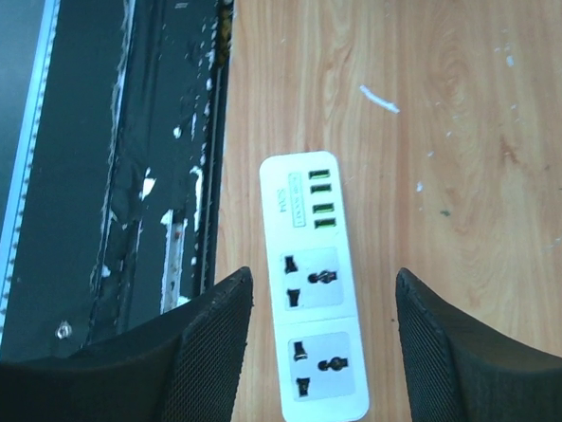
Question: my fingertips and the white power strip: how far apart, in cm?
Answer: About 9.0 centimeters

